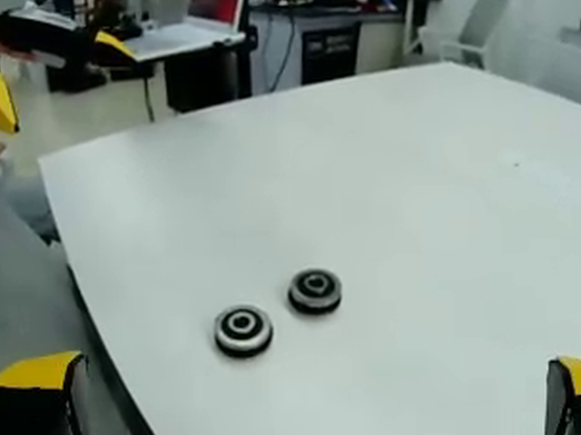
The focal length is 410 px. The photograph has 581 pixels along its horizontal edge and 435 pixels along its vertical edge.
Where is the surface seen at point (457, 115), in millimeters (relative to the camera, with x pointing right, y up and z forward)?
(331, 197, 735)

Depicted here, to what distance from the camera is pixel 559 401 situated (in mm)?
84

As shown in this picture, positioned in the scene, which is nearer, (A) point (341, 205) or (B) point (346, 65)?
(A) point (341, 205)

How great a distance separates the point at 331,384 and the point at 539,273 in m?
0.245

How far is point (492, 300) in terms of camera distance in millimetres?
331

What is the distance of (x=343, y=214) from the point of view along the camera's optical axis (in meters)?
0.446

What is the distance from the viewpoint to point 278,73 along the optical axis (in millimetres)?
2099

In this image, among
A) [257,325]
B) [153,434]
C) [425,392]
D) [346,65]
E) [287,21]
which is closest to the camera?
[153,434]

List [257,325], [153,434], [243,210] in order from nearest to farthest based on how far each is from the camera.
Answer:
[153,434] < [257,325] < [243,210]

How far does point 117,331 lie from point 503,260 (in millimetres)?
368

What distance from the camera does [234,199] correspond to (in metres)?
0.465

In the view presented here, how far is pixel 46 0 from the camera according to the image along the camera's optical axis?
106.50 inches

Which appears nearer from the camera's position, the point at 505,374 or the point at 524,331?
the point at 505,374

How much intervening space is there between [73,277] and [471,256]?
1.313 ft

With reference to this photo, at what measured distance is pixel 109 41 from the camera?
30.0 cm

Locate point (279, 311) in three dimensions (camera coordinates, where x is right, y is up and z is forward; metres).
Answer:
(-0.009, -0.078, 0.327)

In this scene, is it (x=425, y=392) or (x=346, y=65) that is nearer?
(x=425, y=392)

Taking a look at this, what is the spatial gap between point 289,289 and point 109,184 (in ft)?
0.983

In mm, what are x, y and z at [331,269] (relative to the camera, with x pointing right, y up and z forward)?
(37, -49, 370)

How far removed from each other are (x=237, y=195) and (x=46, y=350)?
11.17 inches

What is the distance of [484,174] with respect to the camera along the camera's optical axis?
1.738 feet

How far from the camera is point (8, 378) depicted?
0.083 metres

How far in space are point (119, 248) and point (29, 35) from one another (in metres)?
0.222
